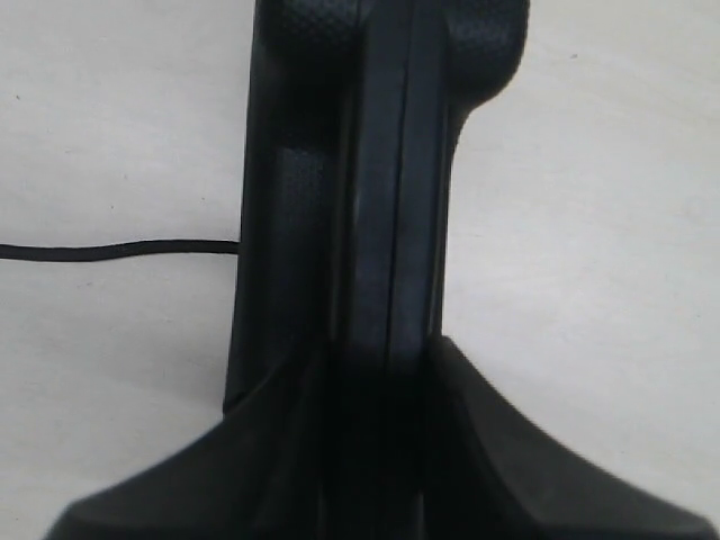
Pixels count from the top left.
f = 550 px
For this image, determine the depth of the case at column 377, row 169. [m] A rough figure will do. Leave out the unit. 0.11
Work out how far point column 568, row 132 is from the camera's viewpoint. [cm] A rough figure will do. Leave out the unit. 33
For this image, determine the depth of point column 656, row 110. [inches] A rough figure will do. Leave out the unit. 13
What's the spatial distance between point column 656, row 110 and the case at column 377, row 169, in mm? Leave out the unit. 297
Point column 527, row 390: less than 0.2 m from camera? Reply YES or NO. NO
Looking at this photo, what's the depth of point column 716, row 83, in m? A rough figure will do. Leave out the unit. 0.35
